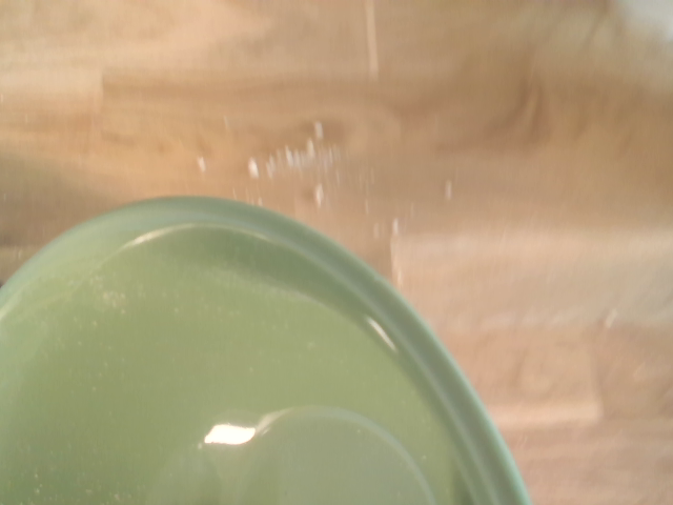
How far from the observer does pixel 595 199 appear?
335 millimetres

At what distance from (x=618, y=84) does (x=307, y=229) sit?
7.46 inches

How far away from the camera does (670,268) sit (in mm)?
327

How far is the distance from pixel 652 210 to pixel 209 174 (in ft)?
0.755

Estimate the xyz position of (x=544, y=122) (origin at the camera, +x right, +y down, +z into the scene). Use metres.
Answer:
(0.112, -0.070, 0.344)

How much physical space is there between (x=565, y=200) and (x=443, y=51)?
0.341ft

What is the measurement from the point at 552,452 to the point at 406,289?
10.2 cm

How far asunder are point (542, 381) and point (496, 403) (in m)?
0.025

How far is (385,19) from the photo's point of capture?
13.83 inches

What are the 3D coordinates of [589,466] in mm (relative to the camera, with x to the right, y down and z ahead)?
(118, 99, 300)

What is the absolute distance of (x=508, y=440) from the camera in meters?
0.301

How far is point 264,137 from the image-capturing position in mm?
334

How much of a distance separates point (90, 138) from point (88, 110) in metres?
0.015

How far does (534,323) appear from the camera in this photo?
0.316 m

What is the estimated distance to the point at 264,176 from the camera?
1.080 feet

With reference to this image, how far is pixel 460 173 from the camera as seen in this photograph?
336mm

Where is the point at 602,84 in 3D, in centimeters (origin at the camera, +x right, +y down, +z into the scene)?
(14.5, -9.2, 35.0)

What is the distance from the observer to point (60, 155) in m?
0.325
